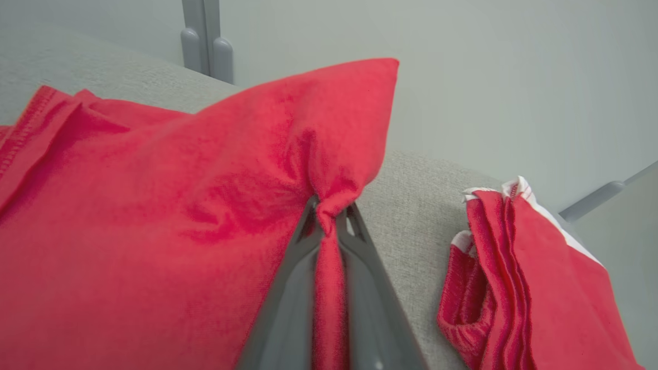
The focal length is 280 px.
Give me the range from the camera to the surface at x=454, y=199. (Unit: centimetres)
25 cm
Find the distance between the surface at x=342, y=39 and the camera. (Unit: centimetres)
50 cm
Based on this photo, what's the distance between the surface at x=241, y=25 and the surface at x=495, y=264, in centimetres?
56 cm
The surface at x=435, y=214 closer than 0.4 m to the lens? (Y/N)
Y
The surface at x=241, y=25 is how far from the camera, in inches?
20 in
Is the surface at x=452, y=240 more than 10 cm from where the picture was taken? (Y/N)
Y
